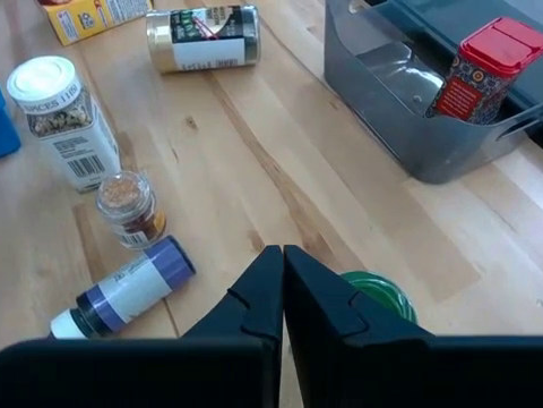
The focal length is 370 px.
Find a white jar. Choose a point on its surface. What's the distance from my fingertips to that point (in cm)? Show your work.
Where the fingertips would meet: pixel (289, 266), depth: about 10.9 cm
White jar: pixel (48, 91), depth: about 23.7 cm
Ahead = object depth - fingertip depth = 23.7 - 10.9 = 12.8 cm
Right of the fingertips: about -14.3 cm
Down from the fingertips: about -9.1 cm
Straight-line distance = sqrt(ahead^2 + right^2 + down^2) = sqrt(12.8^2 + (-14.3)^2 + (-9.1)^2) = 21.2 cm
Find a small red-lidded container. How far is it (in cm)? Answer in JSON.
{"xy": [506, 45], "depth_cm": 28.2}
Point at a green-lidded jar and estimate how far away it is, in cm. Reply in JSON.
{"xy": [372, 283], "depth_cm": 16.4}
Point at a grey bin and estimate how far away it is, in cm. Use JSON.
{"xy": [393, 41], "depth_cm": 42.1}
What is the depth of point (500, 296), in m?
0.266
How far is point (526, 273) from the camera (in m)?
0.274
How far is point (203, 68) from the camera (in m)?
0.392
